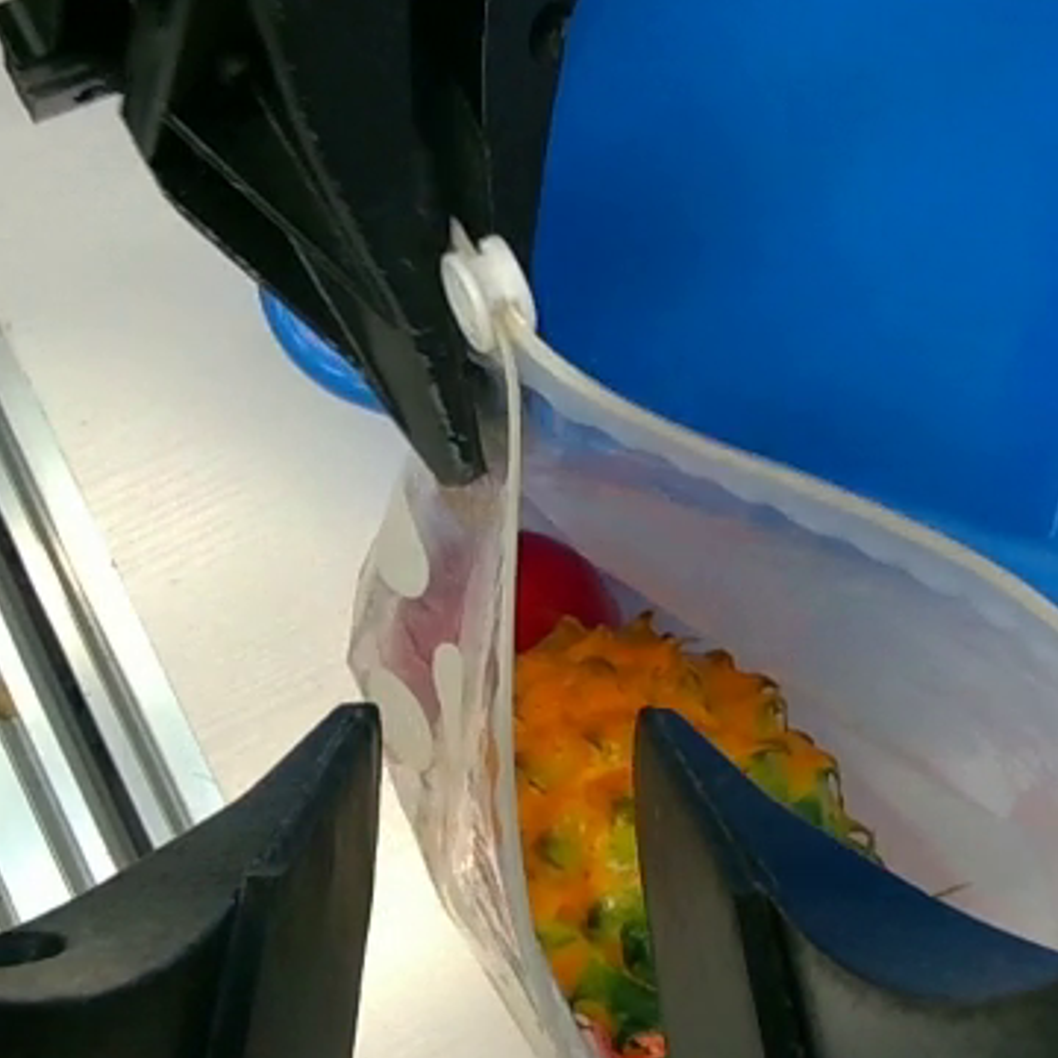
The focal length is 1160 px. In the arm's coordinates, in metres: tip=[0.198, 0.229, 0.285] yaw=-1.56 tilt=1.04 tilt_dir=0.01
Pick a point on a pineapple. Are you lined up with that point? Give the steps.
Pineapple: pixel (580, 683)
Where the gripper would land if it went straight down: (512, 750)
Offset right in the picture ≈ 0.017 m
Offset up in the picture ≈ 0.017 m
Picture right, in the arm's axes = (cos(yaw), sin(yaw)) = (cos(-1.56), sin(-1.56)) = (0.011, -1.000)
Picture up, in the arm's axes = (-sin(yaw), cos(yaw)) = (1.000, 0.011)
Move = offset right · picture right + offset up · picture up = 0.017 · (0.011, -1.000) + 0.017 · (1.000, 0.011) = (0.017, -0.017) m
New position = tip + move = (0.198, 0.229) + (0.017, -0.017) = (0.215, 0.212) m
Distance to move = √(0.017² + (-0.017)²) = 0.024 m
Lined up (within 0.02 m)? 0.024 ≥ 0.02, so no
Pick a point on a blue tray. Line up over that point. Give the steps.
Blue tray: pixel (991, 192)
Where the gripper would land if it went straight down: (512, 750)
Offset right in the picture ≈ 0.185 m
Offset up in the picture ≈ 0.214 m
Picture right, in the arm's axes = (cos(yaw), sin(yaw)) = (cos(-1.56), sin(-1.56)) = (0.011, -1.000)
Picture up, in the arm's axes = (-sin(yaw), cos(yaw)) = (1.000, 0.011)
Move = offset right · picture right + offset up · picture up = 0.185 · (0.011, -1.000) + 0.214 · (1.000, 0.011) = (0.216, -0.183) m
New position = tip + move = (0.198, 0.229) + (0.216, -0.183) = (0.414, 0.046) m
Distance to move = √(0.216² + (-0.183)²) = 0.283 m
Lined up before moving (within 0.02 m)? 0.283 ≥ 0.02, so no
